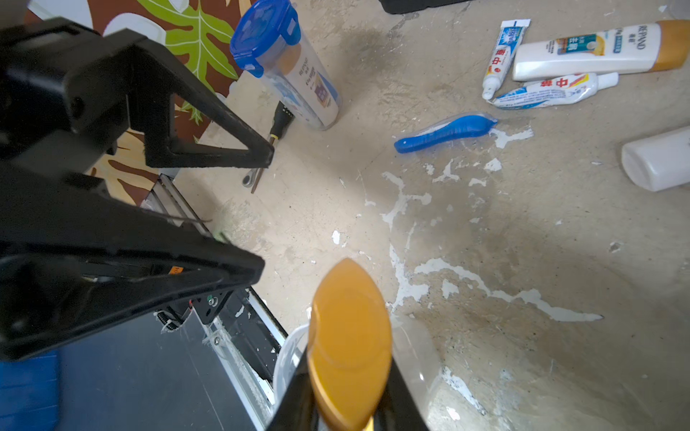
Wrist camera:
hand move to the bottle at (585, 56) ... Right by 221 mm, up by 110 mm and forward by 199 mm
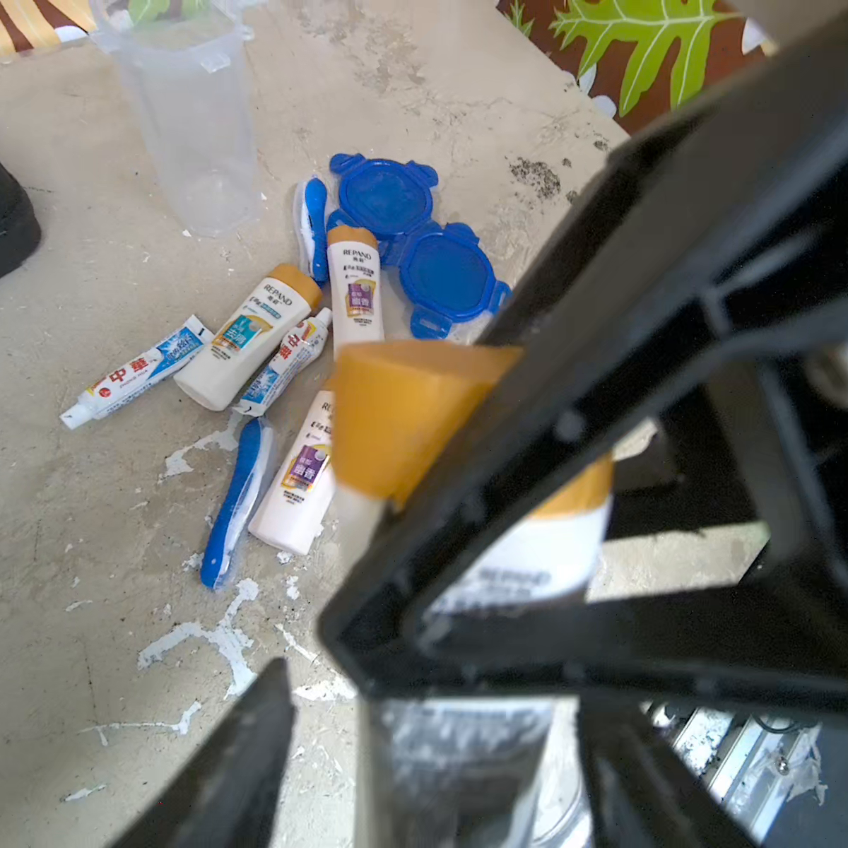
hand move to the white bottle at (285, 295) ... Left by 110 mm, up by 5 mm and forward by 291 mm
